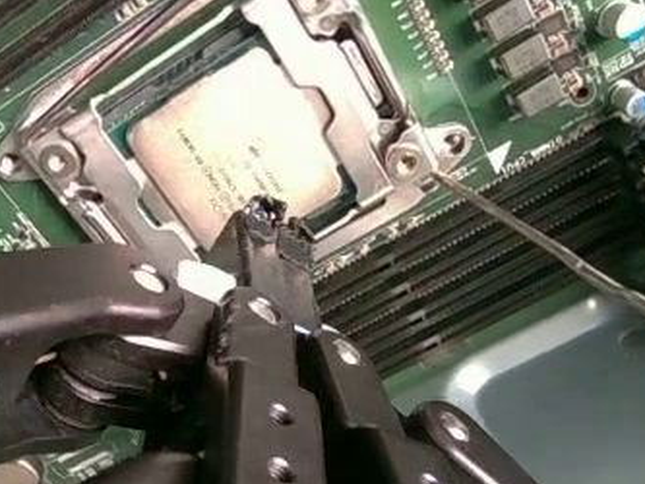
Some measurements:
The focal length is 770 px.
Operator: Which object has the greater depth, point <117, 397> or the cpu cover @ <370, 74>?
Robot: The cpu cover @ <370, 74>.
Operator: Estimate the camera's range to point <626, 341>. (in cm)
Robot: 21.8 cm.
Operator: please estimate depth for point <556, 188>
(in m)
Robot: 0.210 m.
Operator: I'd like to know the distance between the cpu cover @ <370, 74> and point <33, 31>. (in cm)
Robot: 7.8 cm.
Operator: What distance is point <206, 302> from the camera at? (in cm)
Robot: 12.8 cm.
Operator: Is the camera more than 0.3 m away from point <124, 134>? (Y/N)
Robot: N.
